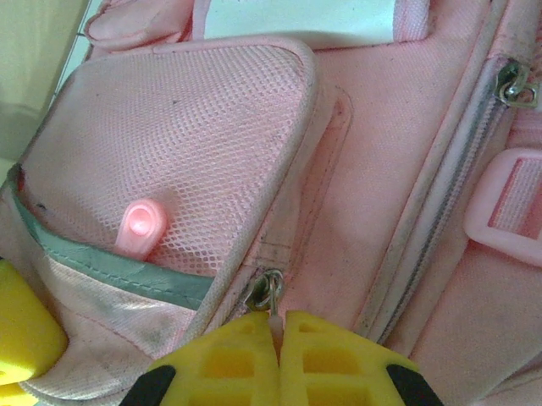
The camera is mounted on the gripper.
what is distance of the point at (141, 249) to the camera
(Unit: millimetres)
about 103 mm
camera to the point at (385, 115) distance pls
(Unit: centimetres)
about 11.6 cm
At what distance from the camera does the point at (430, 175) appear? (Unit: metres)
about 0.105 m
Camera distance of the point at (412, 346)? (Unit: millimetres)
about 110 mm
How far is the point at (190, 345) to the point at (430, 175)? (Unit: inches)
about 3.4 in
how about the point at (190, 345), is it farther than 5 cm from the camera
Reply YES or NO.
YES
